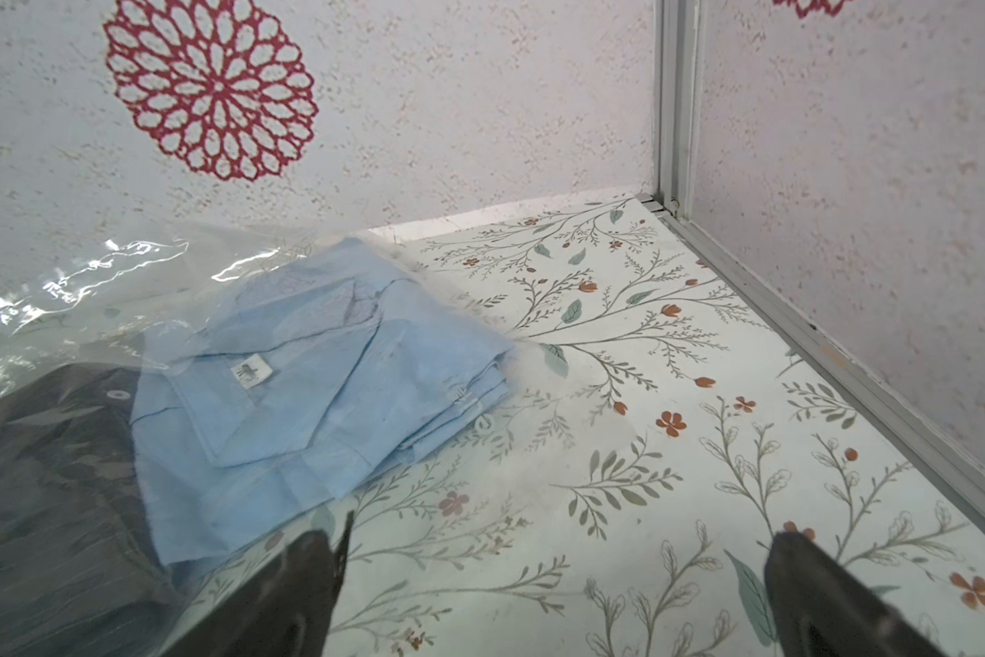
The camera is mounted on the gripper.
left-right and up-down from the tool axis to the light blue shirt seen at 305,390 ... 163 mm to the left and 90 mm down
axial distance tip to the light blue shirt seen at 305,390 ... 174 mm
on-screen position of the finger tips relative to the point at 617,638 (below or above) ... above
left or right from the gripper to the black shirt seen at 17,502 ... left
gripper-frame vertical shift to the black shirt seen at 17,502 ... 104 mm down
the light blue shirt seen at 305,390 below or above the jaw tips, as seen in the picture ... above
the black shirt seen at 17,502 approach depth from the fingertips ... 102 mm
